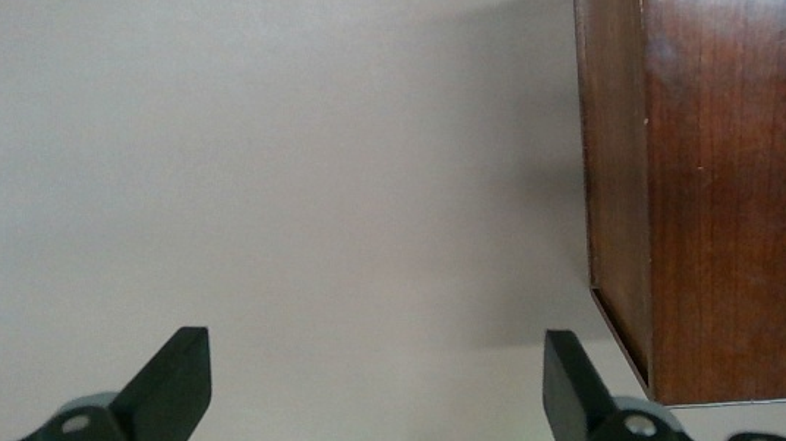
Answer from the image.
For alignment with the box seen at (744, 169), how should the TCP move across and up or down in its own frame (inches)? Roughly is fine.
Shift 10 inches to the right and 1 inch up.
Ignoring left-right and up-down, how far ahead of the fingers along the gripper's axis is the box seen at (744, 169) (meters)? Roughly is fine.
Approximately 0.24 meters.
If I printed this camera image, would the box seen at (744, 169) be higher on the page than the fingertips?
Yes.
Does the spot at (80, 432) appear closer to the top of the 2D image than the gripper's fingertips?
No.
